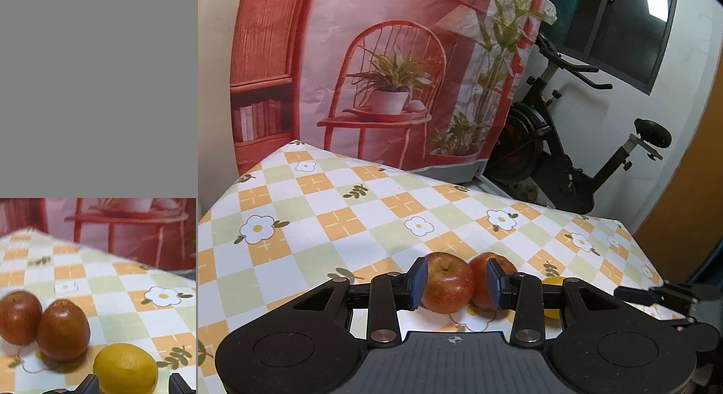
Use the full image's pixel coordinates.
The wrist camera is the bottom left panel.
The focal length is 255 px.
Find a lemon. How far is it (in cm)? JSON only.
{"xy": [126, 373], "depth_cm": 20.7}
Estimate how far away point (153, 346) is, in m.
0.303
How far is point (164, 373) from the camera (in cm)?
27.0
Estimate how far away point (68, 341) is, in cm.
25.0
